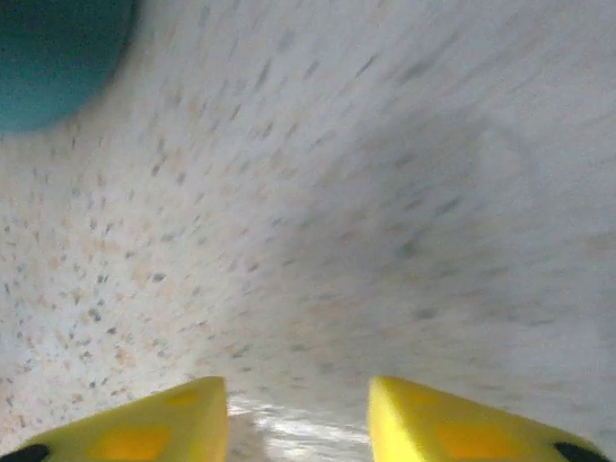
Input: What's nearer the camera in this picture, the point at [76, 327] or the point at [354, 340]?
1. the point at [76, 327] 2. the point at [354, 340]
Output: 2. the point at [354, 340]
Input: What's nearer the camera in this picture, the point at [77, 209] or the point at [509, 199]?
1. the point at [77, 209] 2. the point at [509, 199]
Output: 2. the point at [509, 199]
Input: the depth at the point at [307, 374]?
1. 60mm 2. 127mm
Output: 2. 127mm
